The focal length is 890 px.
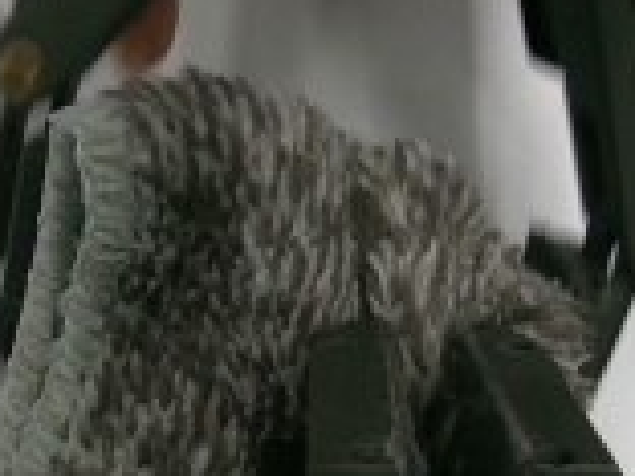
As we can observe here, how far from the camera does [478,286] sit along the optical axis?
3.83 inches

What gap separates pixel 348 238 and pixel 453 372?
0.060ft

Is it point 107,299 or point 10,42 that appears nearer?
point 107,299

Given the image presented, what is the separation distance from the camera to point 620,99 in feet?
0.39

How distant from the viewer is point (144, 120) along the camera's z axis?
0.10m

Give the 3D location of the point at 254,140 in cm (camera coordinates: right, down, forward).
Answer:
(-0.7, -1.0, 9.6)

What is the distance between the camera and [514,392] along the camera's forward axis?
80mm

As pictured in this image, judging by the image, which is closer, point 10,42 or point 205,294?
point 205,294

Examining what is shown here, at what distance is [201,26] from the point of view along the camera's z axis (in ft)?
0.61

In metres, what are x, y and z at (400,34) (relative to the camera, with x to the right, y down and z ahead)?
(0.018, -0.043, 0.193)

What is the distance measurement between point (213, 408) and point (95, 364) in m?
0.01

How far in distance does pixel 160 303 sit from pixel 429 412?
0.03 m

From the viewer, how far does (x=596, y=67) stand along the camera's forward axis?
4.58 inches

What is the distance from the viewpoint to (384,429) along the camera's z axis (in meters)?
0.07

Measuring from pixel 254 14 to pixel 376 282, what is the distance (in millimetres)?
109

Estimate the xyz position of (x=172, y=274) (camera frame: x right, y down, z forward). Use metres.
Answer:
(-0.015, 0.004, 0.094)

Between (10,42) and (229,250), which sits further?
(10,42)

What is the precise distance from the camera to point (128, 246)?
9.4 cm

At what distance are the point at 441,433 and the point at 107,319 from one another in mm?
37

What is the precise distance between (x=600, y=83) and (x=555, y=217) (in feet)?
0.22

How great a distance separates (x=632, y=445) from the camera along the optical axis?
162 millimetres
